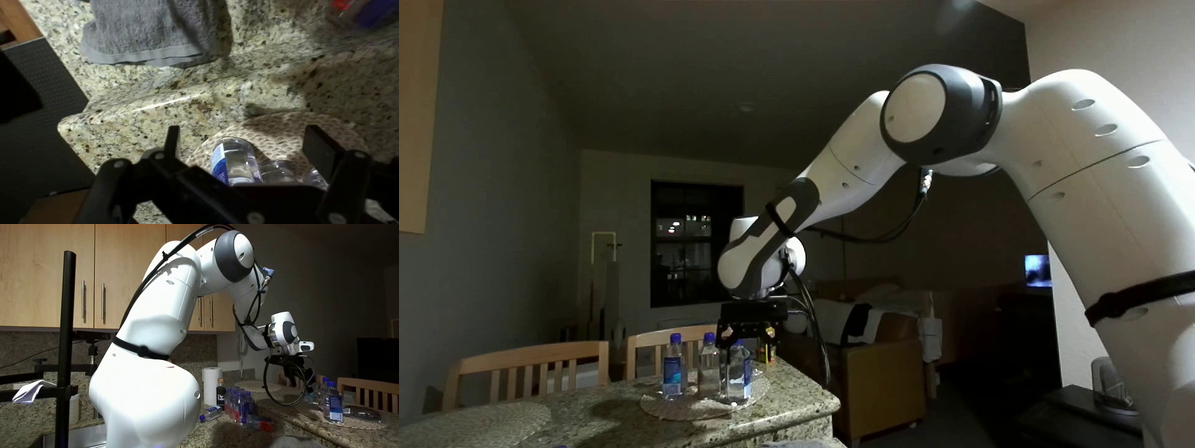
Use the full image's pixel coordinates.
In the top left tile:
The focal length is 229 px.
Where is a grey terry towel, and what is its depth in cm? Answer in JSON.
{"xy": [149, 34], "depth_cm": 30.3}
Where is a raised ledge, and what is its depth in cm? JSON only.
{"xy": [199, 109], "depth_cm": 35.0}
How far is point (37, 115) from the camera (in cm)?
153.3
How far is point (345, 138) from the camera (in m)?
0.38
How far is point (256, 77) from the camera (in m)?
0.33
